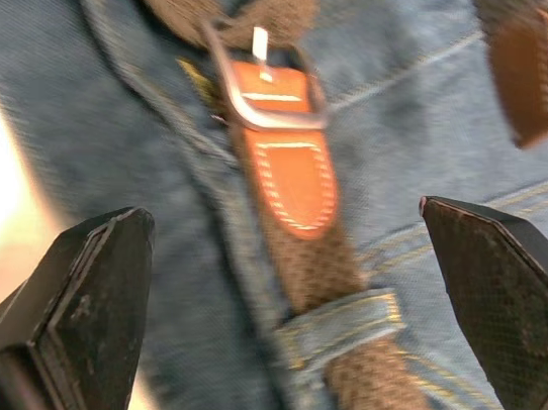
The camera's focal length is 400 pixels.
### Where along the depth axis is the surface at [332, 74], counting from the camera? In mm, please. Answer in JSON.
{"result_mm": 161}

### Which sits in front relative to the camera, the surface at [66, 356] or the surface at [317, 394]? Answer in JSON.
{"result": "surface at [66, 356]"}

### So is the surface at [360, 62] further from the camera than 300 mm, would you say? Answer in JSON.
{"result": false}

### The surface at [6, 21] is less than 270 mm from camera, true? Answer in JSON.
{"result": true}

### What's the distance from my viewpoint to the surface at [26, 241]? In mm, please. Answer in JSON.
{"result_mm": 116}

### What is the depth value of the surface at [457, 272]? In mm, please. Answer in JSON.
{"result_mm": 90}

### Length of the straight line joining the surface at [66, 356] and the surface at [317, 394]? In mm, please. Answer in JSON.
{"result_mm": 79}

